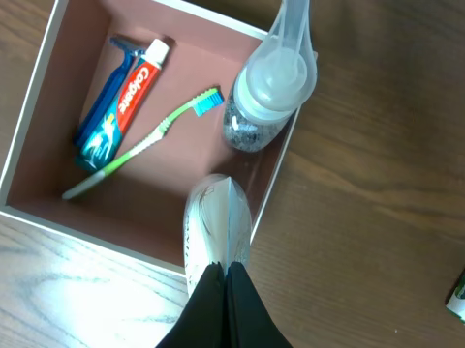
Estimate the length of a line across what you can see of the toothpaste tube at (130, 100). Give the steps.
True size ~ 14.3 cm
Edge pixels: (87, 169), (166, 45)
Size in pixels = sqrt((166 - 87)**2 + (169 - 45)**2) = 147 px
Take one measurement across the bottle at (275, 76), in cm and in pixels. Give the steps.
True size ~ 3.5 cm
Edge pixels: (248, 60), (309, 96)
Size in pixels = sqrt((309 - 248)**2 + (96 - 60)**2) = 71 px
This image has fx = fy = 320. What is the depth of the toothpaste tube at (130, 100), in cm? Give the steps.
Distance from the camera = focal length * true size / size in pixels = 320 * 14.3 / 147 = 31.1 cm
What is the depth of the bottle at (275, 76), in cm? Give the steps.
Distance from the camera = focal length * true size / size in pixels = 320 * 3.5 / 71 = 15.8 cm
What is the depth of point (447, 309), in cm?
33.7
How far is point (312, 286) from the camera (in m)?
0.334
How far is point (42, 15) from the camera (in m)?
0.308
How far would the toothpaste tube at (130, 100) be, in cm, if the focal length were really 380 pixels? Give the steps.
Distance from the camera = focal length * true size / size in pixels = 380 * 14.3 / 147 = 37.0 cm
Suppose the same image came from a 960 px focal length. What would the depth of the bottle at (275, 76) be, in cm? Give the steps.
Distance from the camera = focal length * true size / size in pixels = 960 * 3.5 / 71 = 47.3 cm
